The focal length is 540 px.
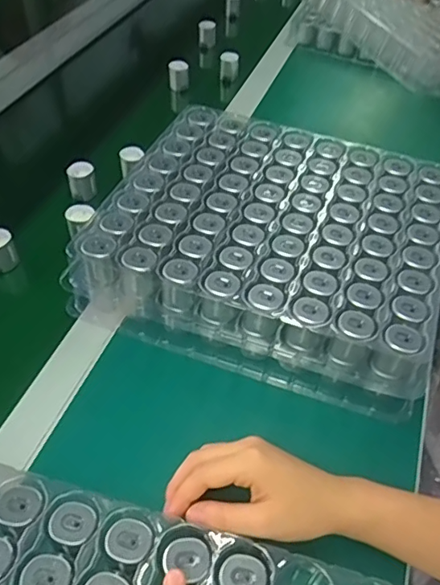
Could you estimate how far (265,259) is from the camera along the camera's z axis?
0.493m

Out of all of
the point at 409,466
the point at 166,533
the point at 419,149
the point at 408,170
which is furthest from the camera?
the point at 419,149

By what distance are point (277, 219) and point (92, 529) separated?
0.324 m

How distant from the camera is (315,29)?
3.281 ft

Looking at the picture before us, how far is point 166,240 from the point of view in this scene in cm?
50.9

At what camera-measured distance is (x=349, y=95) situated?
1055 mm

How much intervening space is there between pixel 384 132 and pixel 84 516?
961 mm

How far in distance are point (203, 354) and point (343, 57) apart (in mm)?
740

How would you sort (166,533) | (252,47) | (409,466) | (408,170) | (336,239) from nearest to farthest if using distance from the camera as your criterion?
(166,533) < (409,466) < (336,239) < (408,170) < (252,47)

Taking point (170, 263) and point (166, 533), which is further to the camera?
point (170, 263)

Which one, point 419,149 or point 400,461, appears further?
point 419,149

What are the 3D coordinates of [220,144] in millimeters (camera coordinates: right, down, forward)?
(1, -172, 634)

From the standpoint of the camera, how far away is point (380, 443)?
472 millimetres

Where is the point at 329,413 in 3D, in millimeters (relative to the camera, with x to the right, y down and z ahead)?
(100, 111, 483)

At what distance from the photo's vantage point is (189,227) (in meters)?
0.518

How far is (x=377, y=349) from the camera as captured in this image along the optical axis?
16.80 inches

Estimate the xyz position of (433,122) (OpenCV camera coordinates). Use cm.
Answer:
(38.3, -30.6, 96.1)

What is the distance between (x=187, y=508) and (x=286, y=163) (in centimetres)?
39.5

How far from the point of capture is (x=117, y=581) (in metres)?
0.335

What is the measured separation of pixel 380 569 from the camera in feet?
1.200

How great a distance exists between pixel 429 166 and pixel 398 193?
67 mm

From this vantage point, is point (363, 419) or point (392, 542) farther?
point (363, 419)

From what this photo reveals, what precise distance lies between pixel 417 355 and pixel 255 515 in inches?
7.07
